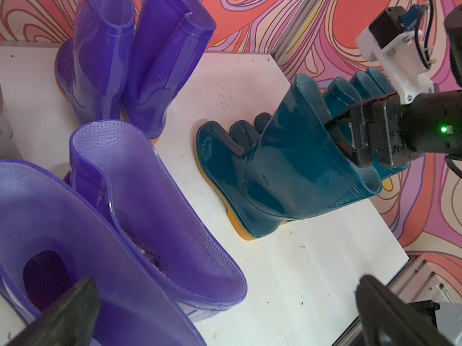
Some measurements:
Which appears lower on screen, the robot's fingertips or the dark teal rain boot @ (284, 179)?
The robot's fingertips
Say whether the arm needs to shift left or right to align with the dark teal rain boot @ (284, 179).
Right
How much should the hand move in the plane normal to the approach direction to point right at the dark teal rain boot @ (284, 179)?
Right: 8.7 cm, then down: 13.6 cm
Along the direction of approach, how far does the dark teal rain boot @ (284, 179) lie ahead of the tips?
26.6 cm
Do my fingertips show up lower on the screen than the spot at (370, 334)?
No
